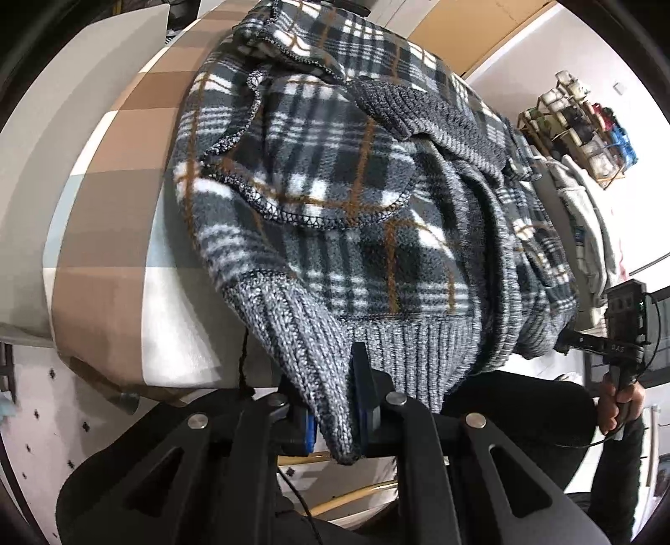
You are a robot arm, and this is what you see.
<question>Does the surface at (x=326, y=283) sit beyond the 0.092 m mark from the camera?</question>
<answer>yep</answer>
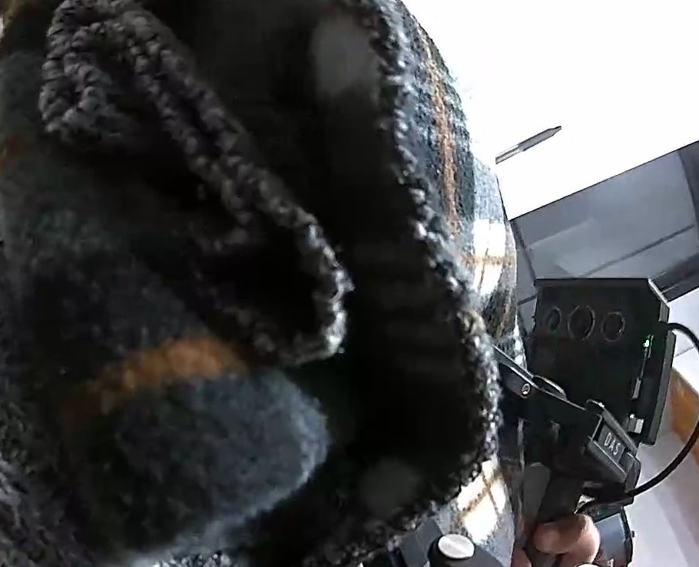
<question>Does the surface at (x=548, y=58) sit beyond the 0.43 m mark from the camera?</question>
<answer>yep</answer>
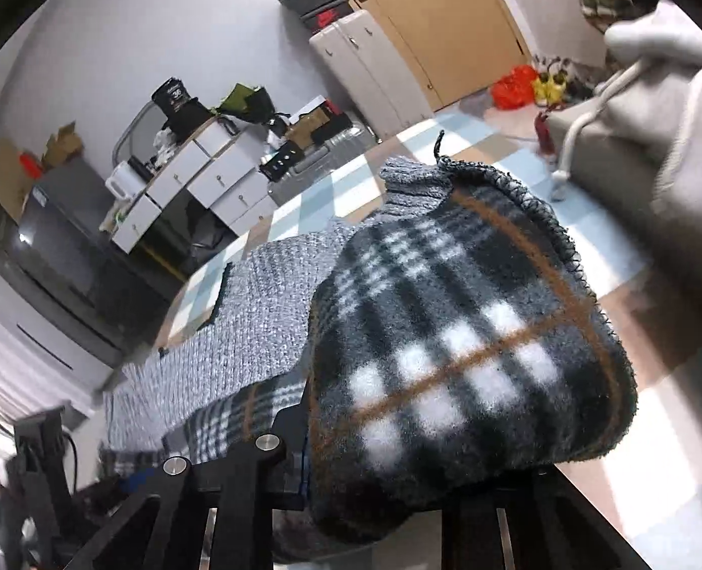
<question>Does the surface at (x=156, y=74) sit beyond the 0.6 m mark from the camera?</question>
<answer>yep</answer>
